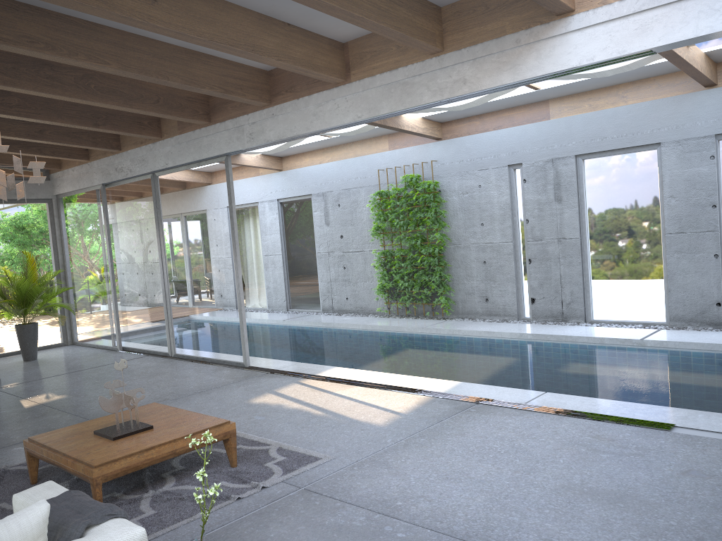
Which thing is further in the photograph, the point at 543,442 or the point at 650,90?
the point at 650,90

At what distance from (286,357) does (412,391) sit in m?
3.11

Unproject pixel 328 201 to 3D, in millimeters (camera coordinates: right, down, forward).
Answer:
(-647, -1386, 12611)

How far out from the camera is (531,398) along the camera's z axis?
18.6 ft

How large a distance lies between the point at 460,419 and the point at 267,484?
5.96 feet

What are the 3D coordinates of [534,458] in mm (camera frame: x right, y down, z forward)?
(1177, 1278, 4236)

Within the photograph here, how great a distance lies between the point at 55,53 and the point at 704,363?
23.0ft

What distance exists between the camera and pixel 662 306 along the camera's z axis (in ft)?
28.2

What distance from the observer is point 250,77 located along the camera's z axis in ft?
22.4

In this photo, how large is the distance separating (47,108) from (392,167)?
5845 millimetres

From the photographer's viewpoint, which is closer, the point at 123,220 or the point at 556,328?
the point at 556,328

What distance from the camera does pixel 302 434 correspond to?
5151 millimetres

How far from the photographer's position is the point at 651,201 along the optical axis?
854cm

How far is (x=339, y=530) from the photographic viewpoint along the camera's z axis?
3442 mm

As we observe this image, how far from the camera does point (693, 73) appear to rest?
738cm

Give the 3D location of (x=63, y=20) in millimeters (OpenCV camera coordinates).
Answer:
(-2552, -2142, 5357)

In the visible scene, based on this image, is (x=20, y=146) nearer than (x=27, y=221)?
Yes

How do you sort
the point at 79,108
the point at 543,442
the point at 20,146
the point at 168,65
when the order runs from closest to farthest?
the point at 543,442 → the point at 168,65 → the point at 79,108 → the point at 20,146

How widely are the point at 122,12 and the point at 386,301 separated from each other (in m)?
7.87

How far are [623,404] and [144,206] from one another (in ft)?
23.6

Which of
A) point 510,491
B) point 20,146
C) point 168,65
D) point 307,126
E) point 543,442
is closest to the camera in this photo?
point 510,491

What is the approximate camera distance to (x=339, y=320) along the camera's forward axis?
38.2 ft

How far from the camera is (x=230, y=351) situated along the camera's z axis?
27.3 feet
